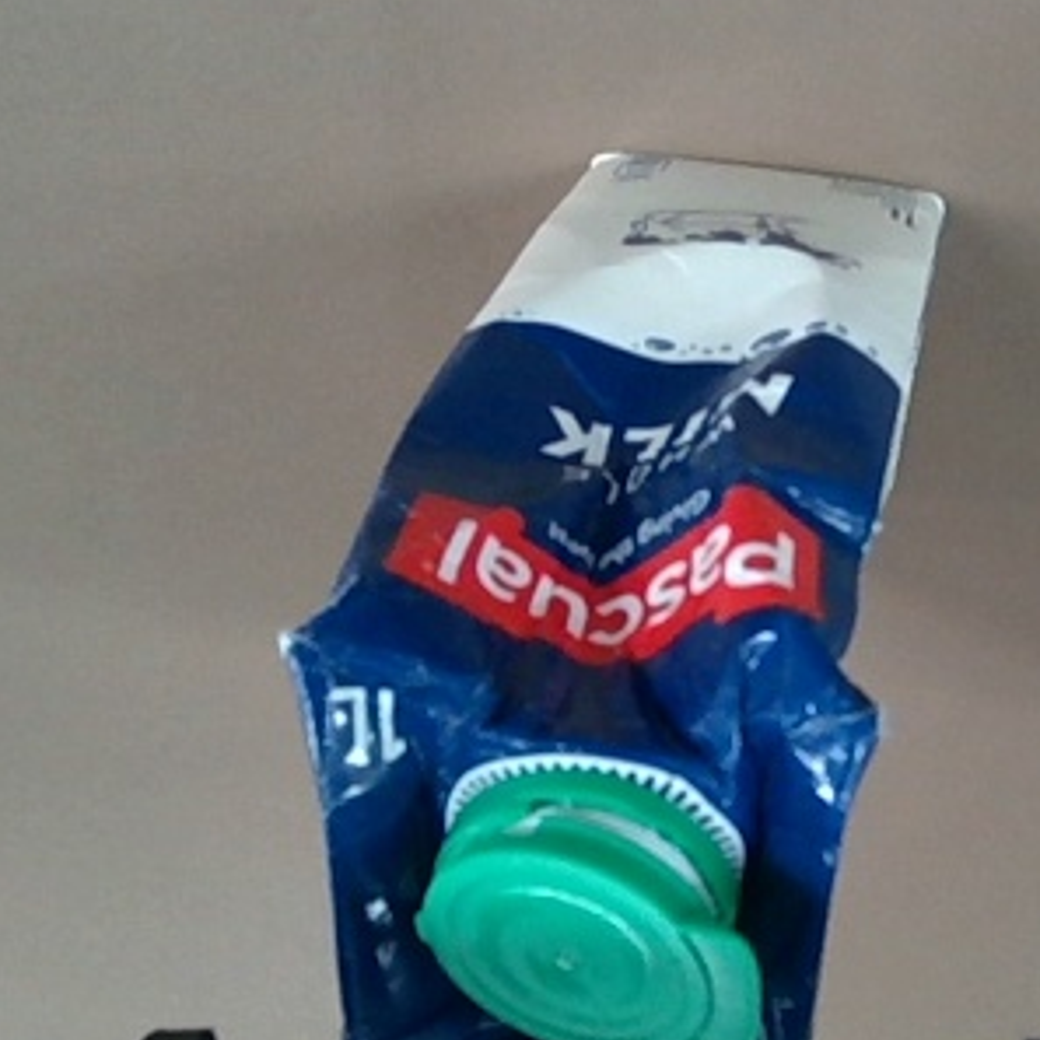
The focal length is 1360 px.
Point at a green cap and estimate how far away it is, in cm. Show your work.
Pixel: (579, 908)
Endpoints: (421, 908), (733, 908)
Span in pixels = 733 - 421 = 312 px
Actual span ~ 3.1 cm
Depth = focal length * actual span / span in pixels = 1360 * 3.1 / 312 = 13.5 cm
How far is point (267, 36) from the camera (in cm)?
28.2
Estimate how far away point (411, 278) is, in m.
0.306
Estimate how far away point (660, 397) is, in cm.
19.0
